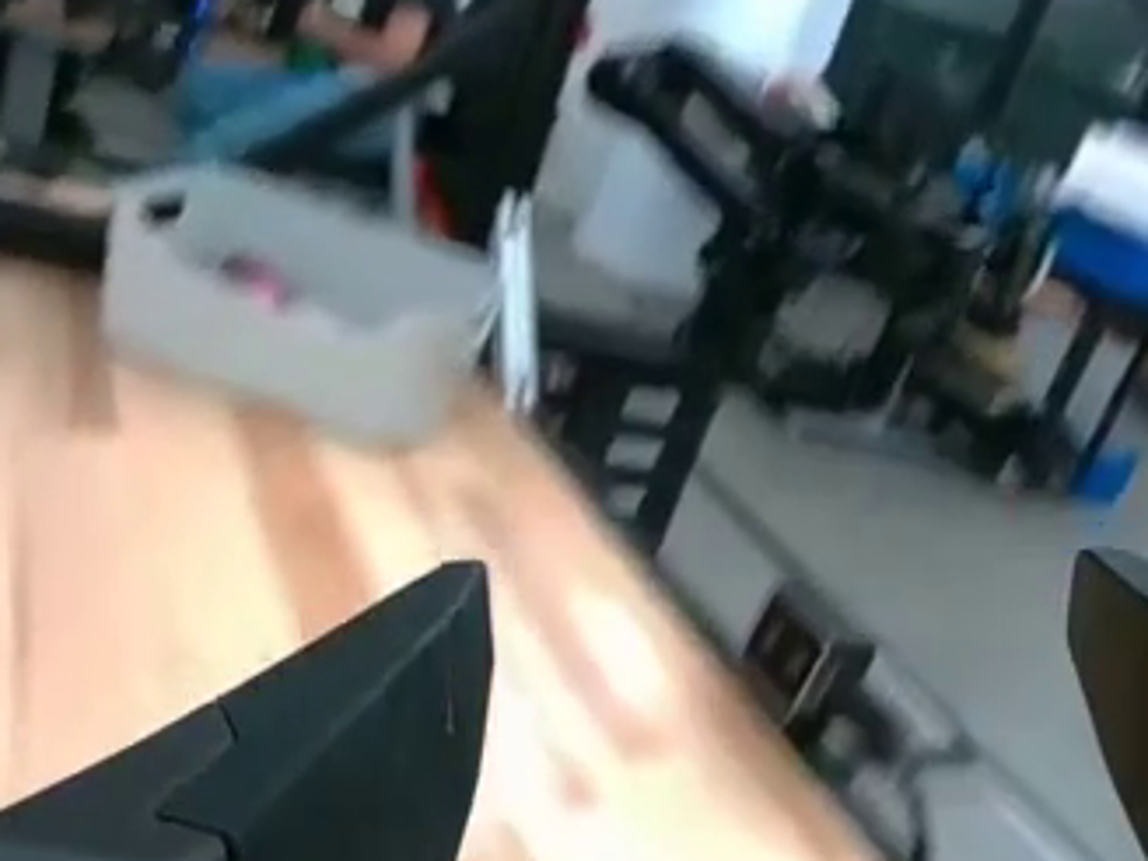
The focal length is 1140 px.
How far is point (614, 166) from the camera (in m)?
4.46
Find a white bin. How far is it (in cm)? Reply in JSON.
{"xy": [358, 355], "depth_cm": 55.4}
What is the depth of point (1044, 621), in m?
3.08
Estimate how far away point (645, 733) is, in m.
0.44
